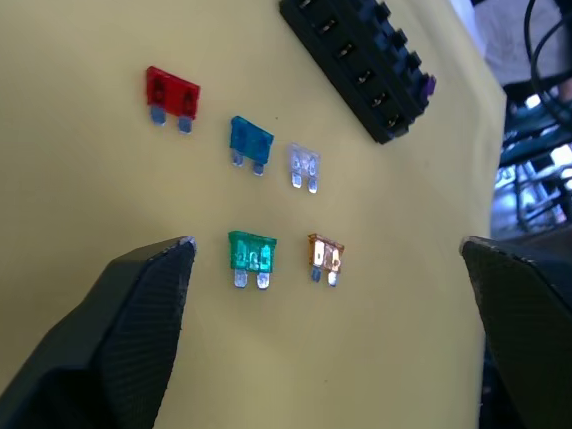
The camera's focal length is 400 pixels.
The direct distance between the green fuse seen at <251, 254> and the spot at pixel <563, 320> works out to 0.090 metres.
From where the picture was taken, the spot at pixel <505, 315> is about 0.079 metres away.
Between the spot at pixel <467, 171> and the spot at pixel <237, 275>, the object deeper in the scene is the spot at pixel <467, 171>.
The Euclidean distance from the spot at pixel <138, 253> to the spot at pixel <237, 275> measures 0.051 metres.
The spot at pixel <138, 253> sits 0.081 metres from the camera.
